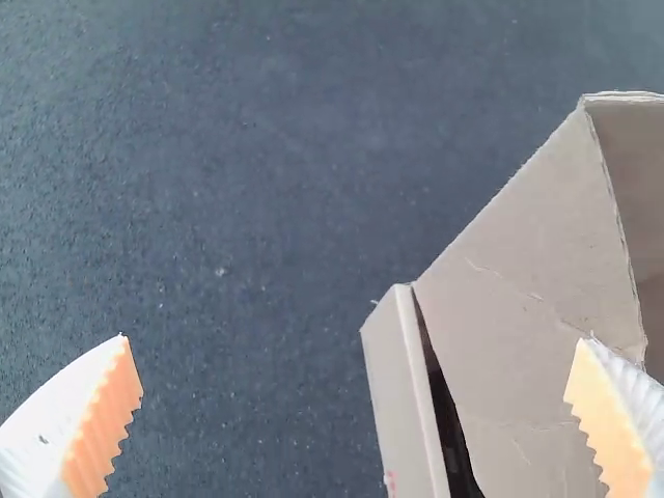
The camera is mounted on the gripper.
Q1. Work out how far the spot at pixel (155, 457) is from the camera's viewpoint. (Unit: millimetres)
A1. 247 millimetres.

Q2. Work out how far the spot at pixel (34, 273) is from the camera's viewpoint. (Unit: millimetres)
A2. 267 millimetres.

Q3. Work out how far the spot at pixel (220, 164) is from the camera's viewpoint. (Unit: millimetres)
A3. 307 millimetres.

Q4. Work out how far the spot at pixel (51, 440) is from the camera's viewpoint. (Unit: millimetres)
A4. 87 millimetres.

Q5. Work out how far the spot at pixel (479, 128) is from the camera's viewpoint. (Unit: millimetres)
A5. 343 millimetres.

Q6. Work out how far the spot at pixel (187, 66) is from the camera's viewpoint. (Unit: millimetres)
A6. 327 millimetres.

